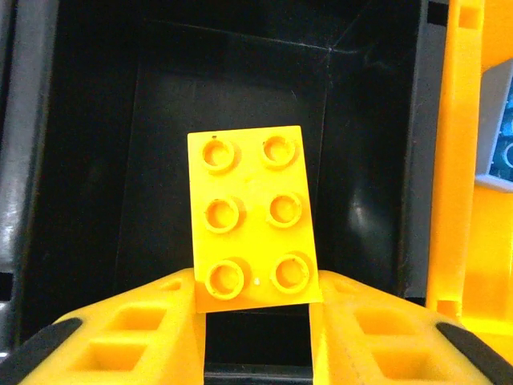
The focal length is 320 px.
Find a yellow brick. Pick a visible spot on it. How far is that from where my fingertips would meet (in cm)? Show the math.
Where the fingertips would meet: at (258, 289), depth ≈ 9.5 cm
Yellow brick: at (255, 261), depth ≈ 8.6 cm
Forward = object depth - fingertip depth = 8.6 - 9.5 = -0.9 cm
Right of the fingertips ≈ -0.1 cm
Down from the fingertips ≈ -1.1 cm
Total distance = √(forward² + right² + down²) = √((-0.9)² + (-0.1)² + (-1.1)²) = 1.4 cm
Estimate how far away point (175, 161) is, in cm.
15.5
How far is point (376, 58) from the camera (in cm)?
12.0
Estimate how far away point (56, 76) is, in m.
0.082
